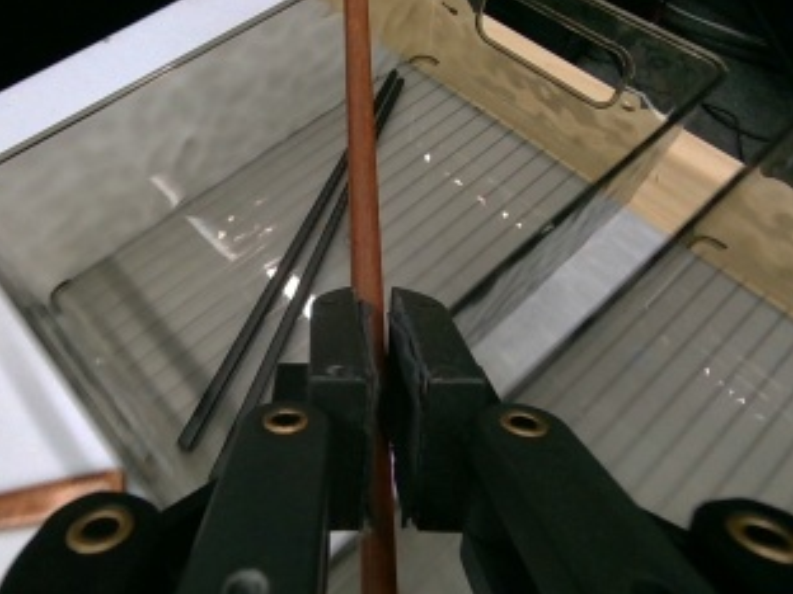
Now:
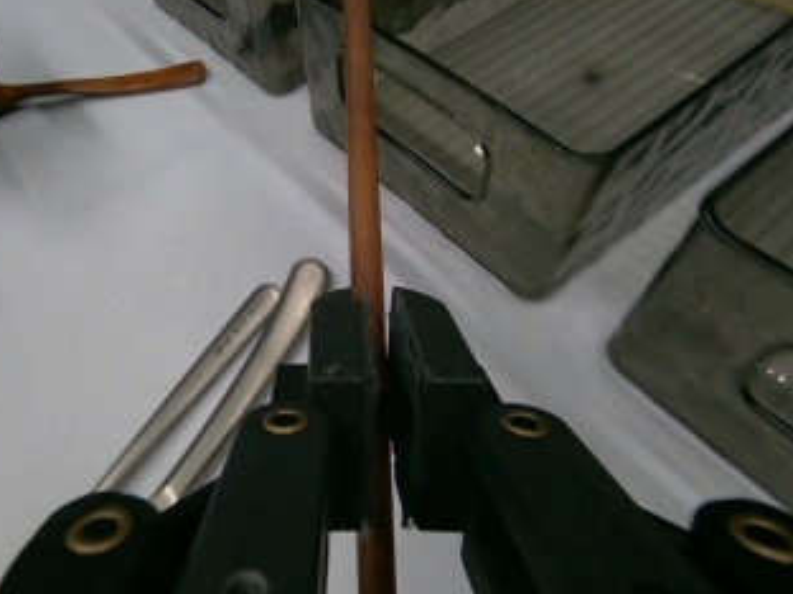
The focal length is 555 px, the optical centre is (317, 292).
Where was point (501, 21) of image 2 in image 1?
[556, 395]
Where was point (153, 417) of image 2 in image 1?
out of view
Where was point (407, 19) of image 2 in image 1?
hidden
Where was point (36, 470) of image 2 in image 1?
out of view
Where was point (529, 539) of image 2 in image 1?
on the gripper
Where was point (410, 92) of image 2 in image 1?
out of view
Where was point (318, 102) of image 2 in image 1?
out of view
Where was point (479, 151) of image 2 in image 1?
out of view
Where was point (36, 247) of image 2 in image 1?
out of view
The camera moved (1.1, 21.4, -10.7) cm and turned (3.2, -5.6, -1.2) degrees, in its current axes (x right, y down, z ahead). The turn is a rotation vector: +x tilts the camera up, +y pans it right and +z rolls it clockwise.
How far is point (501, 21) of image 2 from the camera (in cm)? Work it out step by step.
Match in image 1: (556, 395)
Lens distortion: small
With the camera's turn undone = (556, 395) rotated by (-3.2, 5.6, 1.2) degrees = (624, 439)
Parallax in y = 439 − 21 = 418 px
Pixels from centre = 439 − 292 = 147 px
Depth = (focal length × move down − pixels from centre × move ahead) / parallax = (555 × 21.4 − 147 × (-10.7)) / 418 = (11877 − (-1572.9)) / 418 = 13449.9 / 418 = 32.2 cm
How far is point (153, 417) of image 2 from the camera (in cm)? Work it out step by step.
Match in image 1: out of view, so can't triangulate
Depth ≈ 20.4 cm
